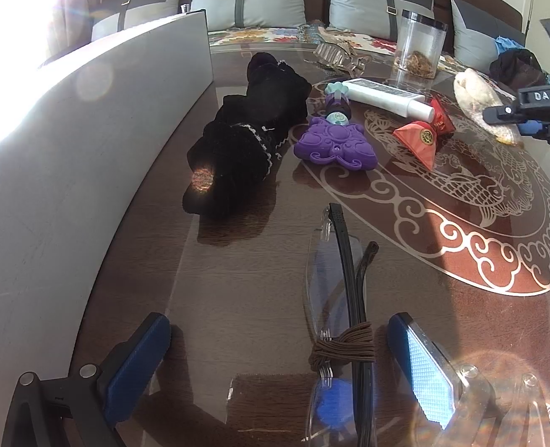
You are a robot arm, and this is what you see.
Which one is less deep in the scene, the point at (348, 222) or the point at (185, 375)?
the point at (185, 375)
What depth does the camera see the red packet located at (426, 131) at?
174 millimetres
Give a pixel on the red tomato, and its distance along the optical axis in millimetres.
I can't find the red tomato in this picture.
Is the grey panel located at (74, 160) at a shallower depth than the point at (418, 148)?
yes
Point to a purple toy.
(336, 142)
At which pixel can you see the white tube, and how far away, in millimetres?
(384, 95), 212 millimetres
